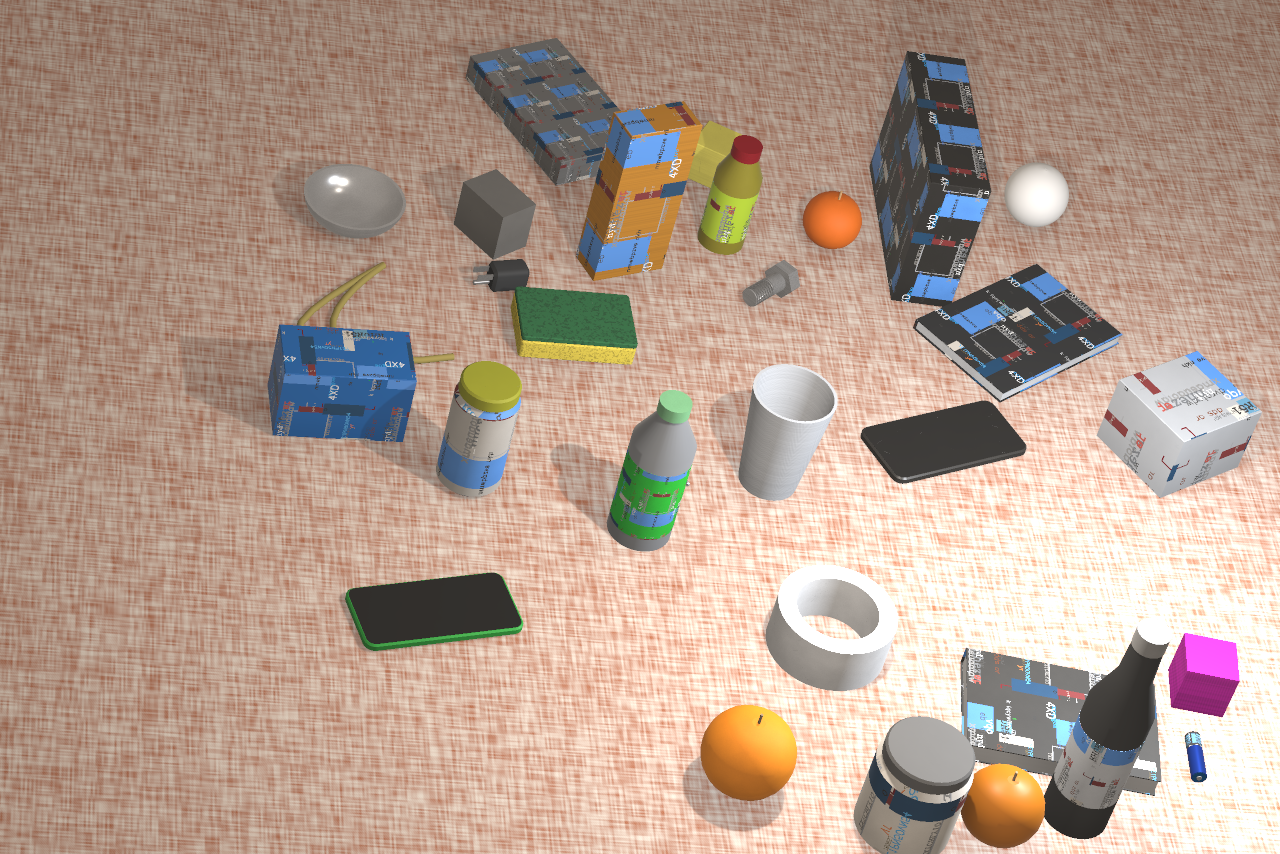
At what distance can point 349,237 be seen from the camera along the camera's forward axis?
11.340ft

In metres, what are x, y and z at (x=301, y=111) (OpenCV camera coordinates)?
(-0.344, -0.320, 3.604)

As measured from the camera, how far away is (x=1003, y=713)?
3152 mm

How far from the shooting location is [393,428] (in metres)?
3.259

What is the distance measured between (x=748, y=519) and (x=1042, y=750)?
36.4 centimetres

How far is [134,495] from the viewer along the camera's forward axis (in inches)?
123.97

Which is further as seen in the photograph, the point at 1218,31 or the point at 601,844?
the point at 1218,31

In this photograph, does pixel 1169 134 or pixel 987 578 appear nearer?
pixel 987 578

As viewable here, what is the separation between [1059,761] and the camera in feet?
10.075

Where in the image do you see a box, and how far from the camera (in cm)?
(341,383), 321.1 cm

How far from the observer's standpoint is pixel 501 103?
365.3cm

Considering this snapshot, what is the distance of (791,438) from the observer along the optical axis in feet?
10.685

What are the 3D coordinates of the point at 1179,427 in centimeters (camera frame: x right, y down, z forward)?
(51.8, 0.0, 340.9)

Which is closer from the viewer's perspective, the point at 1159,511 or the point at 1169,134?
the point at 1159,511

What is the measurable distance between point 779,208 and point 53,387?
2.696 ft

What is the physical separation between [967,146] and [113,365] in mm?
883

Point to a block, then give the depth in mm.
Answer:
(1203, 675), 3203 mm

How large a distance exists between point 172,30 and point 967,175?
0.835 meters

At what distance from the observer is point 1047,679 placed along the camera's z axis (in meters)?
3.196
